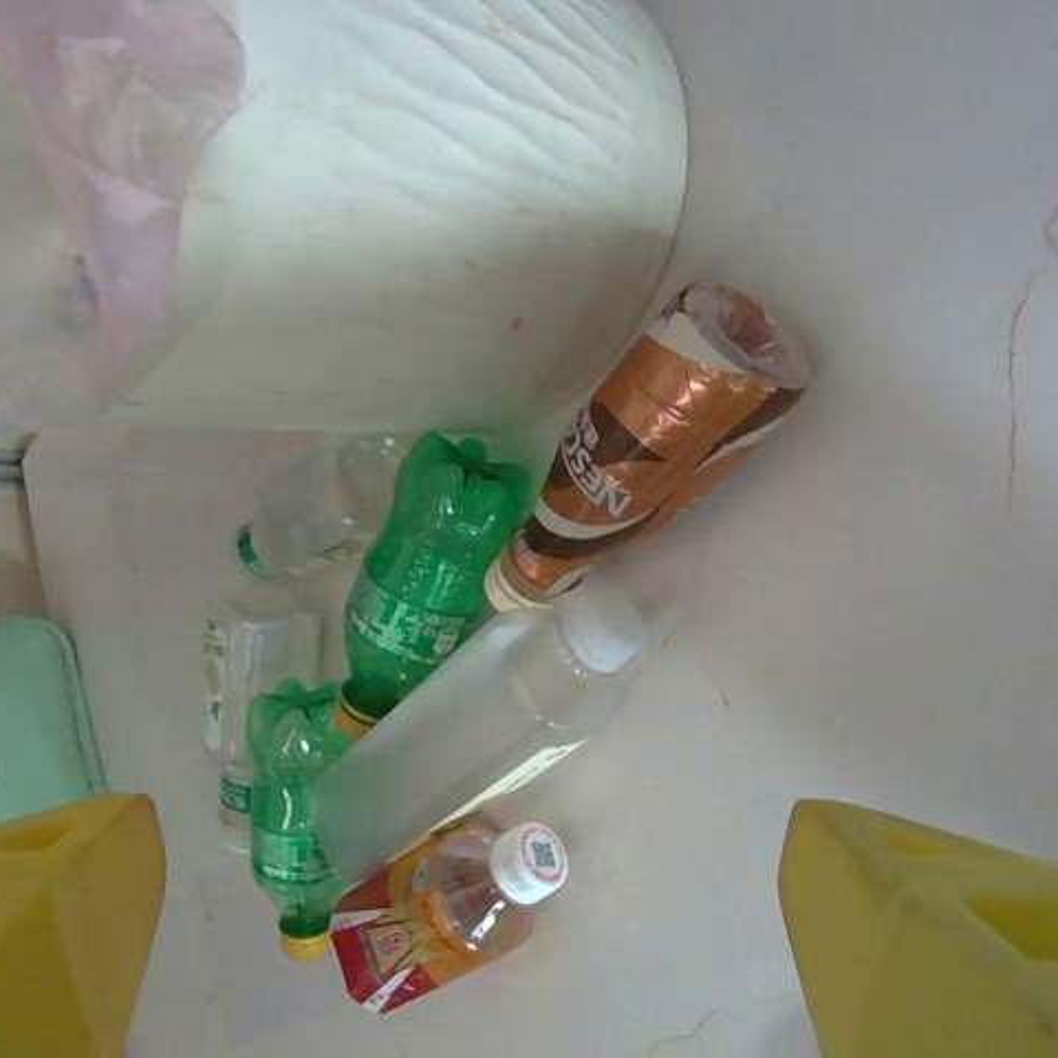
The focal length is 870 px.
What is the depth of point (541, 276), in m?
0.312
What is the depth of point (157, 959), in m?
0.686
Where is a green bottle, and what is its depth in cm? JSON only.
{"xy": [457, 505], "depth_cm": 38.0}
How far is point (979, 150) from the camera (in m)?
0.276
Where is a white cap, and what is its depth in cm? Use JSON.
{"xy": [525, 854], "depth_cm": 36.4}
